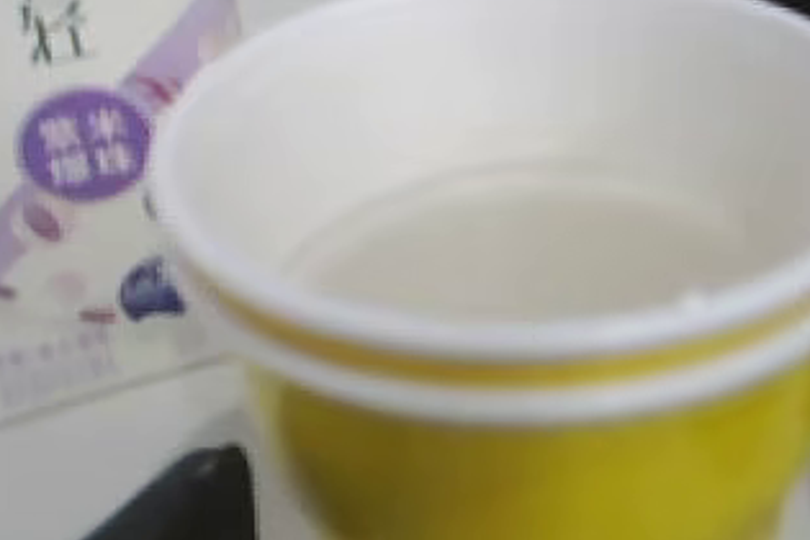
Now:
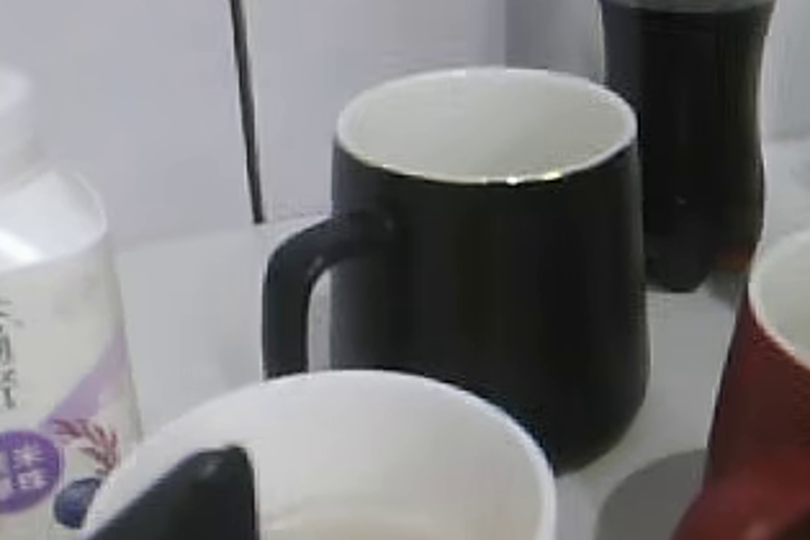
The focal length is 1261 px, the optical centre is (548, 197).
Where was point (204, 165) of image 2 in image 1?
out of view
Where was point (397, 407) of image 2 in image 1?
[618, 17]
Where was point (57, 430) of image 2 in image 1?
[145, 93]
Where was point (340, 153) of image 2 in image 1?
out of view
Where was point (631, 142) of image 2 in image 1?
out of view
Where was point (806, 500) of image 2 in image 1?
out of view
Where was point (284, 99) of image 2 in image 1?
out of view
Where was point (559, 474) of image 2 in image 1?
hidden
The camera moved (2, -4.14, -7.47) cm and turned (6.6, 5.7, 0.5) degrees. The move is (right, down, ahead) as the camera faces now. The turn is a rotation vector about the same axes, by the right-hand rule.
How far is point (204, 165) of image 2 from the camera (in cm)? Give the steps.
Same point in image 1: out of view, so can't triangulate
Depth: about 46.4 cm
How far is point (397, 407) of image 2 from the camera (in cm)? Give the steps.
Same point in image 1: (618, 17)
Lens distortion: small
With the camera's turn undone = (618, 17) rotated by (-6.6, -5.7, -0.5) degrees = (491, 164)
Disparity in y = 164 - 407 = -243 px
Pixels from centre = 164 - 197 = -33 px
Depth = (focal length * move down - pixels from centre * move ahead) / disparity = (1261 * (-4.14) - (-33) * (-7.47)) / (-243) = (-5220.54 - 246.51) / (-243) = -5467.05 / (-243) = 22.5 cm
